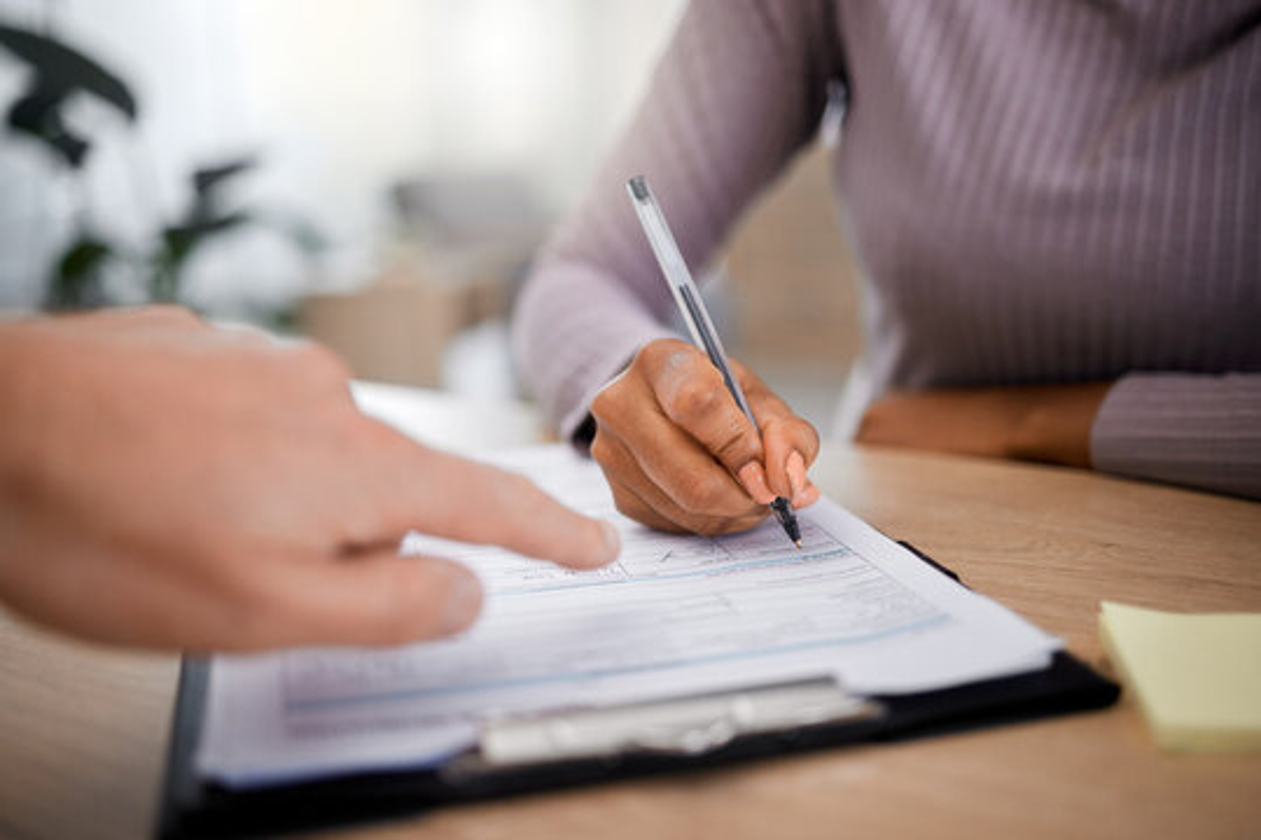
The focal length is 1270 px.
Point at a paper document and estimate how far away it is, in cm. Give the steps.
Position in the image: (612, 635)
Edges: (206, 712), (1047, 635)
Size in the image = √((1047 − 206)² + (712 − 635)²) = 845 px
True size ≈ 21.0 cm
Distance = focal length × true size / size in the image = 1270 × 21.0 / 845 = 31.6 cm
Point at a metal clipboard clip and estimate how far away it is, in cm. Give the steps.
Position in the image: (664, 724)
Edges: (458, 761), (874, 701)
Size in the image = √((874 − 458)² + (761 − 701)²) = 420 px
True size ≈ 9.3 cm
Distance = focal length × true size / size in the image = 1270 × 9.3 / 420 = 28.1 cm
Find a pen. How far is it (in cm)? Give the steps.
Position in the image: (697, 316)
Edges: (636, 176), (799, 544)
Size in the image = √((799 − 636)² + (544 − 176)²) = 402 px
True size ≈ 13.2 cm
Distance = focal length × true size / size in the image = 1270 × 13.2 / 402 = 41.7 cm
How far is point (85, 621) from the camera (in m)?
0.26
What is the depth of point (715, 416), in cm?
38.9
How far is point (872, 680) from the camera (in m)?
0.30
